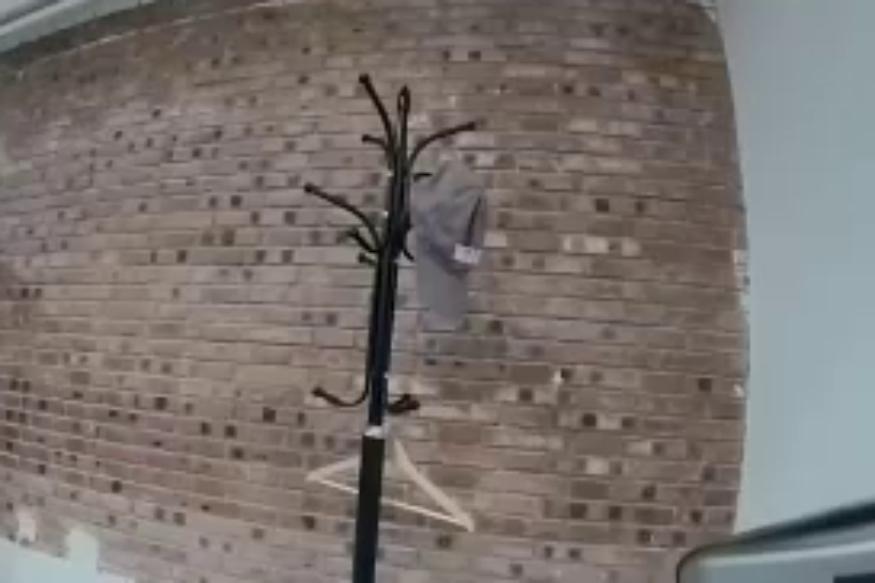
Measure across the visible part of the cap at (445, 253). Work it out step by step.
Real size ≈ 30.4 cm
Edge pixels: (441, 328), (451, 162)
Apparent size = √((451 - 441)² + (328 - 162)²) = 166 px
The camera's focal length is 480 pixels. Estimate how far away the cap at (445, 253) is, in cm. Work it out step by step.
Depth = focal length × real size / apparent size = 480 × 30.4 / 166 = 87.9 cm
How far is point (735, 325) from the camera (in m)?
1.21
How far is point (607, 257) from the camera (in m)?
1.29
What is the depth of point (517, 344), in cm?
131.3
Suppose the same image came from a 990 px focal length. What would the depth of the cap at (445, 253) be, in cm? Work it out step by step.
Depth = focal length × real size / apparent size = 990 × 30.4 / 166 = 181.3 cm
